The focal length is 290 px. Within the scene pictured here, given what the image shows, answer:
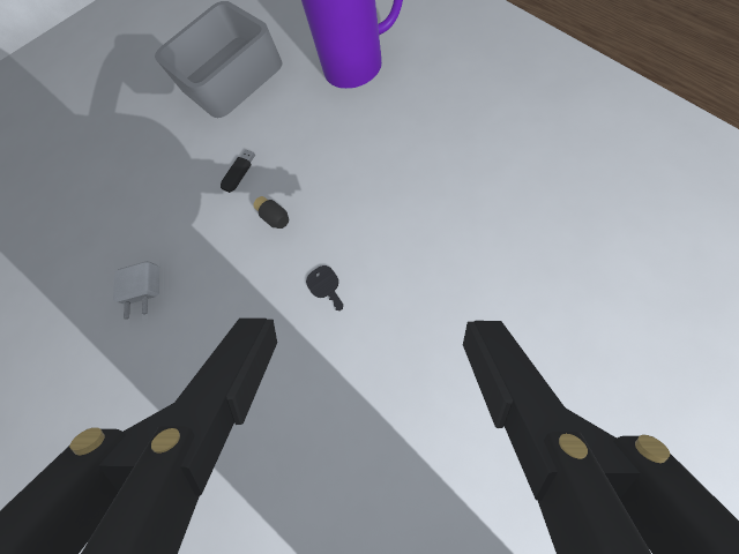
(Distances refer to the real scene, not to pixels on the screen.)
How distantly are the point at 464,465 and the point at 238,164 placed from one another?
13.71 inches

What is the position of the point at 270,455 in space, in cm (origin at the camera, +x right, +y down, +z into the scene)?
(-7.8, 14.1, 23.2)

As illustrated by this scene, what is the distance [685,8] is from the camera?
1356 mm

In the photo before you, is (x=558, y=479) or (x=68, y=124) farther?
(x=68, y=124)

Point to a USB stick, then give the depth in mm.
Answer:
(237, 171), 314 mm

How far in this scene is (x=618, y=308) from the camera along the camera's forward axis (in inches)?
8.95

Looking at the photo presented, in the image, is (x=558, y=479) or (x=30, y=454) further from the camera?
(x=30, y=454)

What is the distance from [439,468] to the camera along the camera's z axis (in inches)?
8.37

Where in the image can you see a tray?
(213, 50)

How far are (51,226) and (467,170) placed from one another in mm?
470

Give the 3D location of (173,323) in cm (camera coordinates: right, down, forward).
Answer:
(-18.7, 4.5, 28.0)

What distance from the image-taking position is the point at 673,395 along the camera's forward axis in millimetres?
205

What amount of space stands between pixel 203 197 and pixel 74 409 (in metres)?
0.23

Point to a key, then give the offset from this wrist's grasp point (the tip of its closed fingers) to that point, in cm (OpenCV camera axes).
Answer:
(325,285), offset (-4.0, -1.0, 16.9)

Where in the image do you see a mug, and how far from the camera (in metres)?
(348,38), 0.289 metres

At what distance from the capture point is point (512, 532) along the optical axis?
19.5 centimetres

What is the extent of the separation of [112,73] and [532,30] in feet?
1.81

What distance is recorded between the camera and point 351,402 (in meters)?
0.23

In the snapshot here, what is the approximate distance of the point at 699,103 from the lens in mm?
1202

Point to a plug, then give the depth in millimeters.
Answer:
(271, 212), 276 millimeters

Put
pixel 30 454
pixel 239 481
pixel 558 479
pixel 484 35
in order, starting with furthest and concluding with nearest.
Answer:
1. pixel 484 35
2. pixel 30 454
3. pixel 239 481
4. pixel 558 479

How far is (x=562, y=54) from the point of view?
12.17 inches
